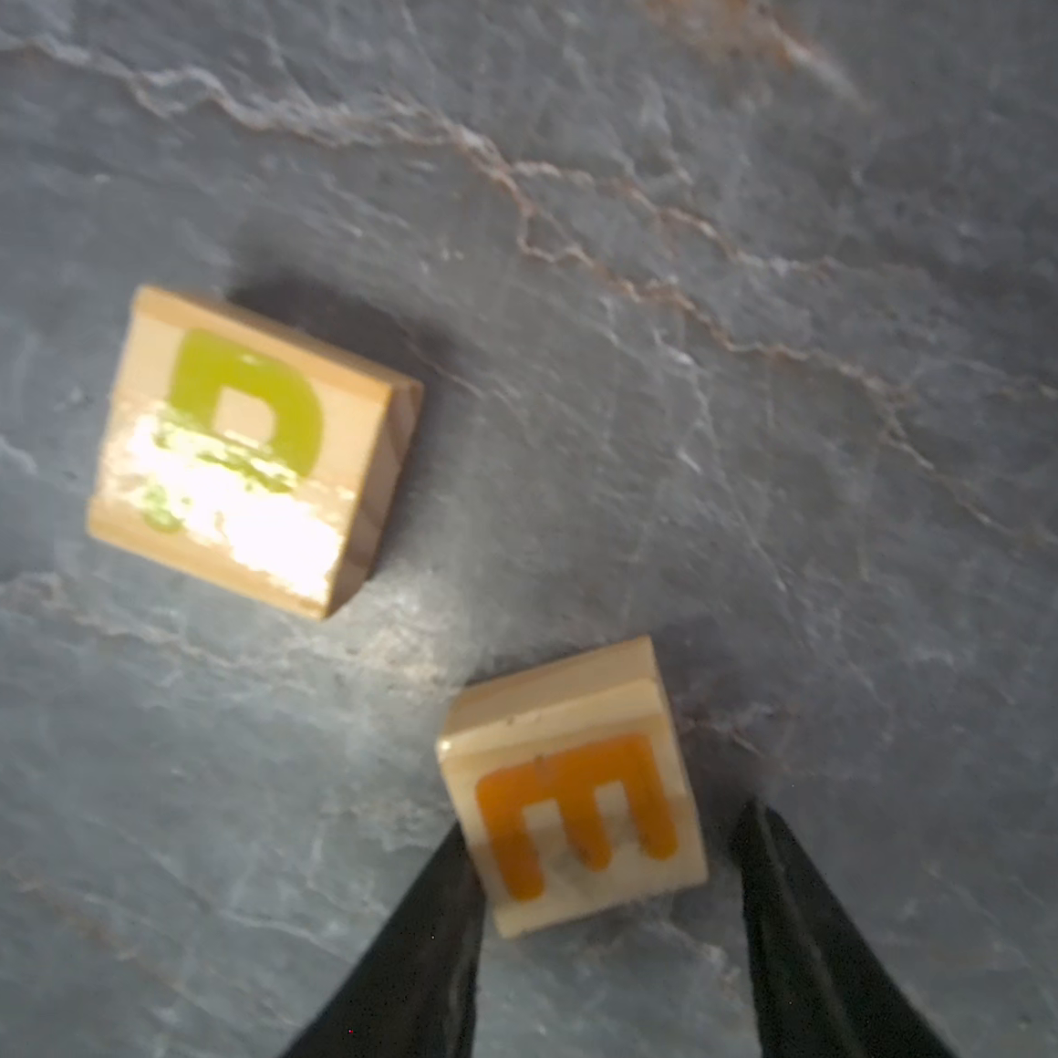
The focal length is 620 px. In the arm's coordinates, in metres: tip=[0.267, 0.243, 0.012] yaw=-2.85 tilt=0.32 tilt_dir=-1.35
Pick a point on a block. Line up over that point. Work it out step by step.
Block: at (563, 769)
Where the gripper would land: (613, 854)
Gap right in the picture: about -0.007 m
Gap up in the picture: about 0.021 m
Picture right, in the arm's axes = (cos(yaw), sin(yaw)) = (cos(-2.85), sin(-2.85)) = (-0.958, -0.287)
Picture up, in the arm's axes = (-sin(yaw), cos(yaw)) = (0.287, -0.958)
Move = gap right * picture right + gap up * picture up = -0.007 * (-0.958, -0.287) + 0.021 * (0.287, -0.958) = (0.013, -0.018) m
Target = tip + move = (0.267, 0.243) + (0.013, -0.018) = (0.280, 0.225) m
Length of the move = sqrt(0.013^2 + (-0.018)^2) = 0.022 m
Lined up before the move (within 0.02 m)? 0.022 >= 0.02, so no
